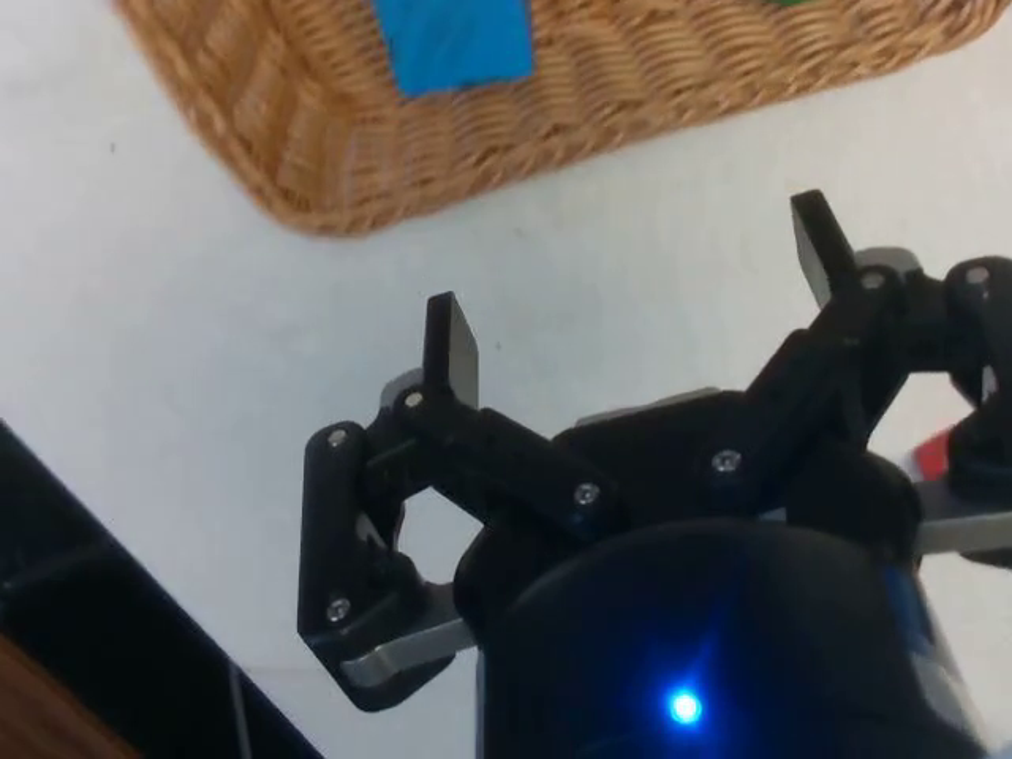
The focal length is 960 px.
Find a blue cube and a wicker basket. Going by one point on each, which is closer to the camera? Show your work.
Blue cube: at (456, 41), depth ≈ 33.3 cm
Wicker basket: at (317, 151), depth ≈ 39.9 cm
Depths: 33.3 < 39.9
Answer: blue cube
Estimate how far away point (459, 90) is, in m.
0.395
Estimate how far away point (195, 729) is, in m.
1.565
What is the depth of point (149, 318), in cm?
50.3
